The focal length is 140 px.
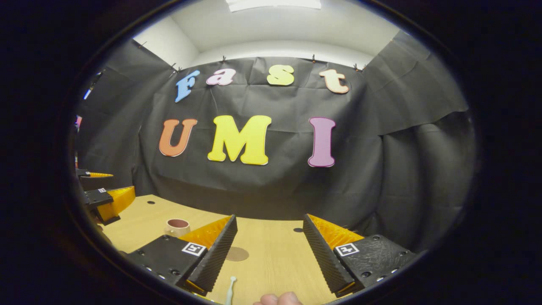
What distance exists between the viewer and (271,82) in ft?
2.797

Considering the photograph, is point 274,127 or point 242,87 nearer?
point 274,127

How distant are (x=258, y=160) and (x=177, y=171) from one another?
546mm

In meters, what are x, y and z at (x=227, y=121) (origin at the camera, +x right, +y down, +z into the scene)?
(-0.278, -0.244, 0.784)

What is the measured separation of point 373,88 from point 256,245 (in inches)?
52.24

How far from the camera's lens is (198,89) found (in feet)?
2.892

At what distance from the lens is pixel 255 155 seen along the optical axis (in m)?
0.718

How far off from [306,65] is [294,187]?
112.0 centimetres

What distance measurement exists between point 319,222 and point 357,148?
2.398 ft

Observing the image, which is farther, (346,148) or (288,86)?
(288,86)

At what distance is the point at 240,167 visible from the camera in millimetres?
709

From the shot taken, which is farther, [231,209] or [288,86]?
[288,86]

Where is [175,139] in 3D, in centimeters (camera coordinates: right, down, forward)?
(-69.1, -13.3, 78.3)

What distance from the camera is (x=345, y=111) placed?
72.5 cm

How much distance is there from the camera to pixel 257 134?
0.748 metres

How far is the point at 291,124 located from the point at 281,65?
0.657 m

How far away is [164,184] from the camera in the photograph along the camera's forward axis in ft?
2.268

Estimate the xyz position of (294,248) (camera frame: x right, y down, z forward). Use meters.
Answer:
(0.081, 0.381, 0.381)

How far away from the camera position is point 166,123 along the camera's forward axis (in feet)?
2.704

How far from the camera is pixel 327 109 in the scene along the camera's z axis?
75.4 centimetres

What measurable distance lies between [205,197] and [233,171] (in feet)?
0.829
